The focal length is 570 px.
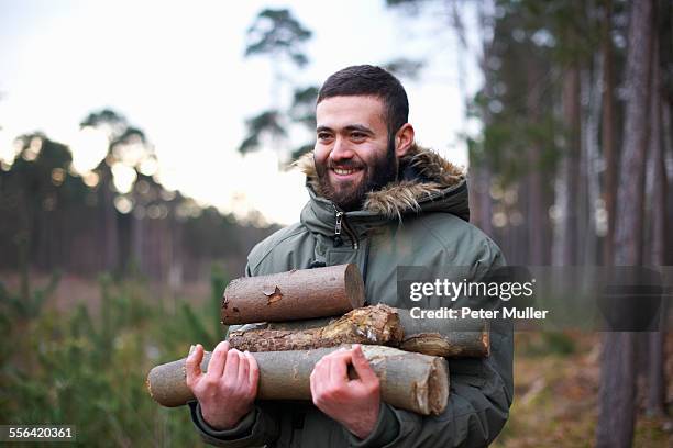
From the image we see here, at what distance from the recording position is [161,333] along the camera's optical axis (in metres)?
8.23

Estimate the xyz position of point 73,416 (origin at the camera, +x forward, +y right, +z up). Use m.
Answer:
(5.68, -2.60, -1.91)

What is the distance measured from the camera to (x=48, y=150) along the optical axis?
18.2m

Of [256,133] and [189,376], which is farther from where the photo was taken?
[256,133]

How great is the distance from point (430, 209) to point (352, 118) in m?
0.46

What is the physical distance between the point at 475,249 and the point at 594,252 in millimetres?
18289

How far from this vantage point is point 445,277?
6.81 ft

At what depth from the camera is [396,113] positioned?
2311mm

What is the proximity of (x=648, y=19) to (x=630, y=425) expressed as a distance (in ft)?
12.8

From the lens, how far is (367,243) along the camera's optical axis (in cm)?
225

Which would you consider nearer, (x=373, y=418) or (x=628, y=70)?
(x=373, y=418)

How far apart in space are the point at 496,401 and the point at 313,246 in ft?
3.10

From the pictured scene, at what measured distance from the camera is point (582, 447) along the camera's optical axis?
6566 millimetres

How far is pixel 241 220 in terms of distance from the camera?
38.9 meters

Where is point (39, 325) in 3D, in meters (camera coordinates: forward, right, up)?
(8.45, -4.37, -1.50)

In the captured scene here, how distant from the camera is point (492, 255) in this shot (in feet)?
6.93

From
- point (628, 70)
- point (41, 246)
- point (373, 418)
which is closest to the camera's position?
point (373, 418)

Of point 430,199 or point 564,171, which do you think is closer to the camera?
point 430,199

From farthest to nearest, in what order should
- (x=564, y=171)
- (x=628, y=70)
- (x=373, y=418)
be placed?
(x=564, y=171) → (x=628, y=70) → (x=373, y=418)

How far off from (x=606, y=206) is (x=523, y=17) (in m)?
7.92

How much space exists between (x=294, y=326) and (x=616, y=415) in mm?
4747

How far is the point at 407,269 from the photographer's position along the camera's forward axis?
7.02 ft

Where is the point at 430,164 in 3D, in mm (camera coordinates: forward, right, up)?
(2391, 391, 249)
